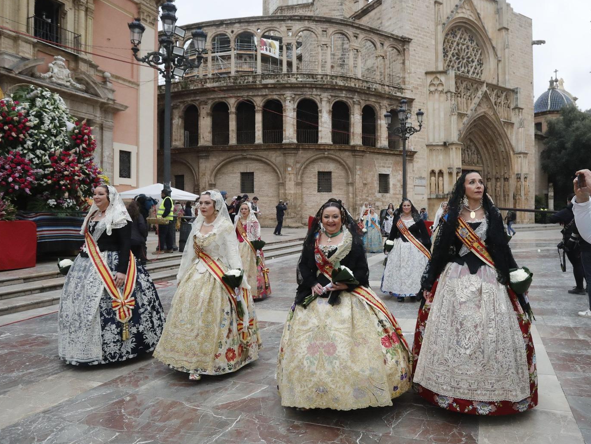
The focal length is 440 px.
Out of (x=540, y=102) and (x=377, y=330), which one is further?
(x=540, y=102)

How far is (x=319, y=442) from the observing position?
3073 mm

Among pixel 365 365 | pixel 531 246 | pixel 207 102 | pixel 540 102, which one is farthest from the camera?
pixel 540 102

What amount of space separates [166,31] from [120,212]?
286 inches

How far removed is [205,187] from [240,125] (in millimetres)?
4688

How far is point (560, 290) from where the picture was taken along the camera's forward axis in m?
8.17

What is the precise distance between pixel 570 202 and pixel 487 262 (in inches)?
79.8

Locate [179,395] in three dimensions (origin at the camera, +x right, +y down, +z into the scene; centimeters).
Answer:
(-100, 151, 400)

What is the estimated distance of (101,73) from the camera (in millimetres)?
17201

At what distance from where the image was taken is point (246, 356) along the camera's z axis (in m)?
4.61

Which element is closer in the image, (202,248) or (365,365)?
(365,365)

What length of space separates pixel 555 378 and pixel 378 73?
27363 millimetres

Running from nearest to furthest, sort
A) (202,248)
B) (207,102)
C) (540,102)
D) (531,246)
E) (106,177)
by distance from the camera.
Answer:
(202,248) → (106,177) → (531,246) → (207,102) → (540,102)

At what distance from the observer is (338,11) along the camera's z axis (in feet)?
111

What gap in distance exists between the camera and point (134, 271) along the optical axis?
16.3 feet

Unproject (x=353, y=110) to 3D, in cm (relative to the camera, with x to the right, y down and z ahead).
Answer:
(364, -692, 2720)

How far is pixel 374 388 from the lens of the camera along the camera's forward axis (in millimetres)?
3243

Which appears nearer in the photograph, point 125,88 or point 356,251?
point 356,251

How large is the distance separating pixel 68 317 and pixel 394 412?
3.39m

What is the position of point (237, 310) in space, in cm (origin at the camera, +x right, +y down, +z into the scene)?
(-57, 88, 453)

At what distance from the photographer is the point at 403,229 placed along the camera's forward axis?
8.04 metres

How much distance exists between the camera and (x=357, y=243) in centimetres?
372

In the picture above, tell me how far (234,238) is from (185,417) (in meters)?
1.78
